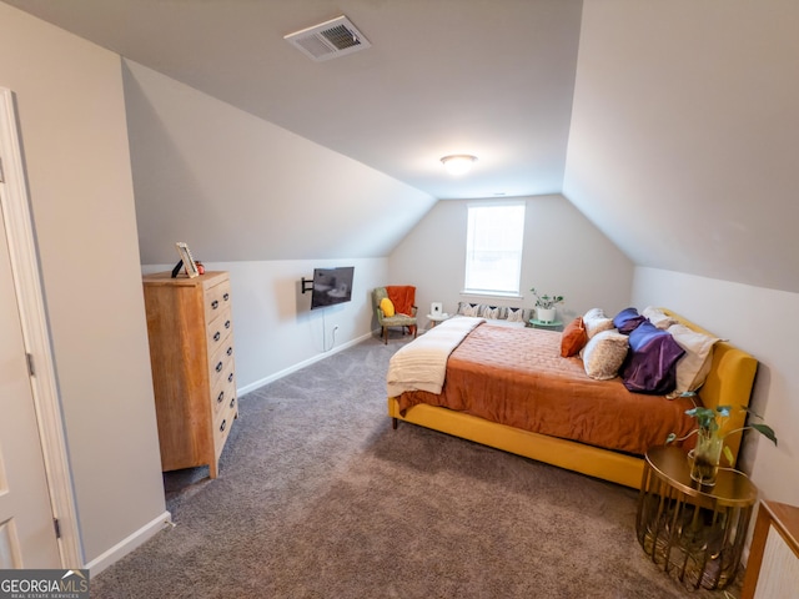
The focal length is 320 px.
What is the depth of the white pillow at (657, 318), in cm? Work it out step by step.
Edge pixels: (645, 308), (670, 326)
True size ≈ 26.4 cm
Apparent size = sqrt((670 - 645)^2 + (326 - 308)^2) = 31 px
Distance = focal length * true size / apparent size = 320 * 26.4 / 31 = 272.5 cm
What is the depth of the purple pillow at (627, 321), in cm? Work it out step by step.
Edge pixels: (615, 328), (637, 309)
True size ≈ 25.2 cm
Apparent size = sqrt((637 - 615)^2 + (328 - 309)^2) = 29 px
Distance = focal length * true size / apparent size = 320 * 25.2 / 29 = 278.1 cm
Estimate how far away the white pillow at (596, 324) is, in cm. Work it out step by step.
Edge pixels: (585, 331), (612, 319)
True size ≈ 27.4 cm
Apparent size = sqrt((612 - 585)^2 + (331 - 319)^2) = 30 px
Distance = focal length * true size / apparent size = 320 * 27.4 / 30 = 292.3 cm
